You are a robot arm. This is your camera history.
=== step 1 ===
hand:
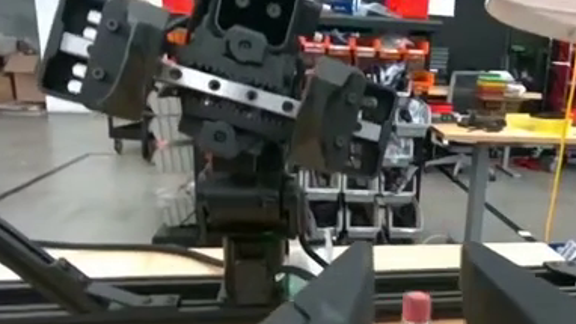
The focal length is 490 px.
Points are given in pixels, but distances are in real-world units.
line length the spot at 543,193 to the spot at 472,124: 1.8 m
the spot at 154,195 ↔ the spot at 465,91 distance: 2.2 m
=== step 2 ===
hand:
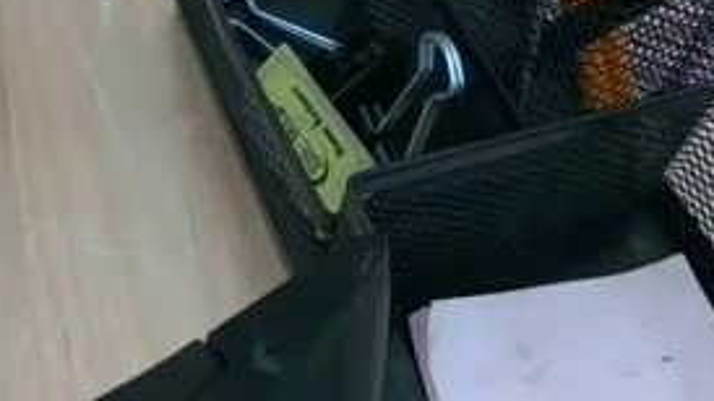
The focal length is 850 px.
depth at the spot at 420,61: 0.2 m
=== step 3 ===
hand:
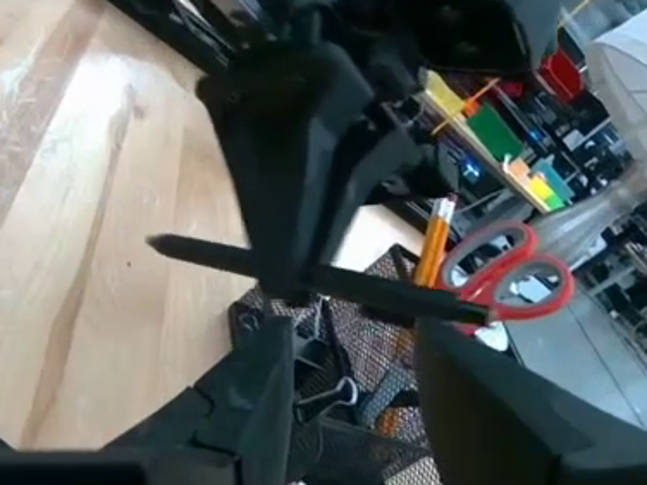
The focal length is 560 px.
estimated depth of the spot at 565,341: 4.2 m
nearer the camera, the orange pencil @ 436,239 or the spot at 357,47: The spot at 357,47
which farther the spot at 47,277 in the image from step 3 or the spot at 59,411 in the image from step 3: The spot at 47,277 in the image from step 3
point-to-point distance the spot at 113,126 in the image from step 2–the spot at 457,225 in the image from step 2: 0.1 m
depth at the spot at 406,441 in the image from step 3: 0.3 m
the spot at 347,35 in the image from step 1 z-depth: 2.0 m
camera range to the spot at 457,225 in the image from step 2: 0.2 m
